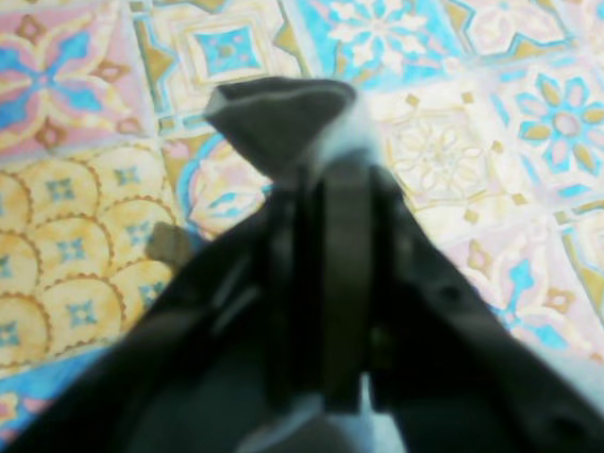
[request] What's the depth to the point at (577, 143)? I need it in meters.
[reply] 0.318 meters.
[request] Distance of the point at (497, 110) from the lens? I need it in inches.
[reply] 12.6 inches.
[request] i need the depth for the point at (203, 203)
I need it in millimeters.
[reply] 268 millimeters.
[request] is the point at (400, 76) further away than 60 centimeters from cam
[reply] No.
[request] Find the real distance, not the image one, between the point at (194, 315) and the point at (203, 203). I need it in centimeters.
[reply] 19.2 centimeters.
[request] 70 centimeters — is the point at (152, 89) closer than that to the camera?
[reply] Yes.
